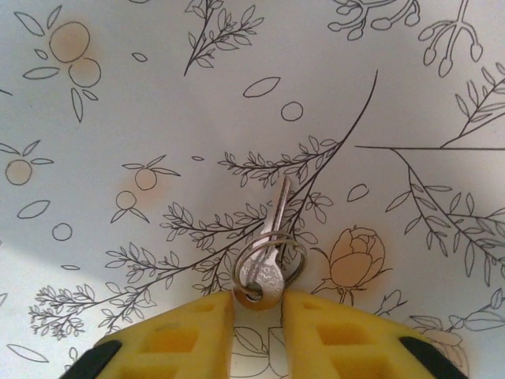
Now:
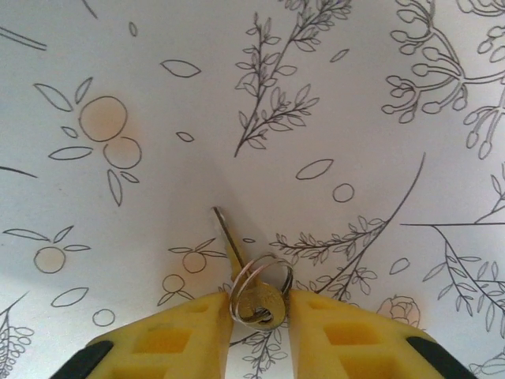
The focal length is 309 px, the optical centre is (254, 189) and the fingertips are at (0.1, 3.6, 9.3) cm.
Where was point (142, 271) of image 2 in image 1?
[98, 186]
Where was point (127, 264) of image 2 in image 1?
[84, 179]
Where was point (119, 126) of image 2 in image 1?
[82, 48]
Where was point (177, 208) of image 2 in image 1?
[131, 125]
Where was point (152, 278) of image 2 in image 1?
[107, 193]
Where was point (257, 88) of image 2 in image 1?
[205, 11]
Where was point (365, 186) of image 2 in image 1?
[315, 105]
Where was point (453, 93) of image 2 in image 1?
[404, 8]
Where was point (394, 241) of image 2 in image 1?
[349, 164]
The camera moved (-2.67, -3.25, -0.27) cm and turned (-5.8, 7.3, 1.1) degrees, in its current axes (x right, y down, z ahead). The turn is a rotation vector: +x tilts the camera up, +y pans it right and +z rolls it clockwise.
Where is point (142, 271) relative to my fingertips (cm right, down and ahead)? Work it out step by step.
Match in image 1: (98, 186)
Lens distortion: small
Without the rotation = (98, 186) rotated by (5.8, -7.3, -1.1) degrees = (43, 157)
Parallax in y = 157 - 271 = -114 px
Pixels from centre = 157 - 189 = -32 px
Depth = (focal length * move down - pixels from centre * move ahead) / parallax = (309 * (-3.25) - (-32) * (-0.27)) / (-114) = (-1004.25 - 8.64) / (-114) = -1012.89 / (-114) = 8.9 cm
Right of the camera = (x - centre x) * depth / focal length = (142 - 254) * 8.9 / 309 = -3.2 cm
Down from the camera = (y - centre y) * depth / focal length = (271 - 189) * 8.9 / 309 = 2.4 cm
From the fingertips = (right, down, depth) - fingertips = (-3.2, 2.4, 8.9) - (0.1, 3.6, 9.3) = (-3.3, -1.2, -0.4) cm
Between the fingers? maybe
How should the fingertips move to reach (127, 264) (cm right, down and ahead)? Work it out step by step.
Match in image 1: (84, 179)
Lens distortion: small
Without the rotation = (84, 179) rotated by (5.8, -7.3, -1.1) degrees = (26, 149)
Parallax in y = 149 - 264 = -115 px
Pixels from centre = 149 - 189 = -40 px
Depth = (focal length * move down - pixels from centre * move ahead) / parallax = (309 * (-3.25) - (-40) * (-0.27)) / (-115) = (-1004.25 - 10.8) / (-115) = -1015.05 / (-115) = 8.8 cm
Right of the camera = (x - centre x) * depth / focal length = (127 - 254) * 8.8 / 309 = -3.6 cm
Down from the camera = (y - centre y) * depth / focal length = (264 - 189) * 8.8 / 309 = 2.1 cm
From the fingertips = (right, down, depth) - fingertips = (-3.6, 2.1, 8.8) - (0.1, 3.6, 9.3) = (-3.7, -1.5, -0.5) cm
Between the fingers? maybe
